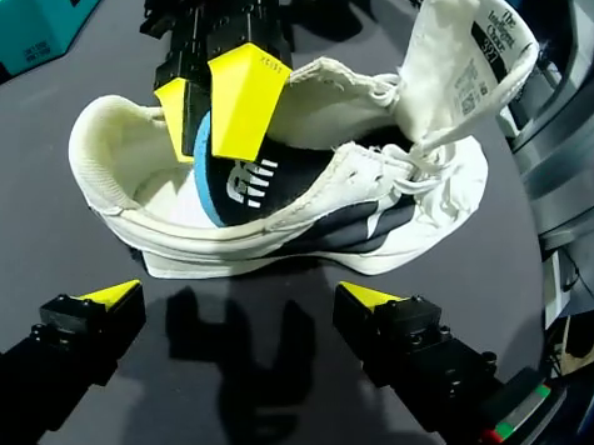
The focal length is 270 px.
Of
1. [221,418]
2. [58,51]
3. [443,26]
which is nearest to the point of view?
[443,26]

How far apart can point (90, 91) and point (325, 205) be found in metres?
0.28

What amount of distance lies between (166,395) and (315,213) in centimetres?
16.6

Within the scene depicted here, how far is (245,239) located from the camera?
104 millimetres

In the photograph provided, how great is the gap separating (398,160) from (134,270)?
0.18 metres

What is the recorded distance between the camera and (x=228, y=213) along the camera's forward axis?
10.5cm

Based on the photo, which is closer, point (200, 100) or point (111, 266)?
point (200, 100)

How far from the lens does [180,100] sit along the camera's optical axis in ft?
0.29

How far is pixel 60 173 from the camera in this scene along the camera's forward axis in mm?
168

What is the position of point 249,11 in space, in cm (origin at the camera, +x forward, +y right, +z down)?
(7.2, -1.4, -7.5)

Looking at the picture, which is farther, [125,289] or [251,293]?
[251,293]

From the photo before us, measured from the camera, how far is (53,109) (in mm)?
181

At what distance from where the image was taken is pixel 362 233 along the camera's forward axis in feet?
0.44

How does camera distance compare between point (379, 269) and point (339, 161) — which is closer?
point (339, 161)

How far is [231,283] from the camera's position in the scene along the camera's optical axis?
0.576ft

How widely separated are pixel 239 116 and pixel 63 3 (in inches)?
15.82

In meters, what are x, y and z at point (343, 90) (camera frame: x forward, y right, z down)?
(0.108, 0.023, -0.058)

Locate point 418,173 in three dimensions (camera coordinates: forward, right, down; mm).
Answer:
(114, 58, -21)

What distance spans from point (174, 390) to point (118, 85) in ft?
0.95

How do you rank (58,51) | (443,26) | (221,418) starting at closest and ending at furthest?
(443,26), (221,418), (58,51)

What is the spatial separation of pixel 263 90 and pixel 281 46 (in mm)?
21

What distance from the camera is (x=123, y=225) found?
0.09 m

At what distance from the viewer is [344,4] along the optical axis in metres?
0.31
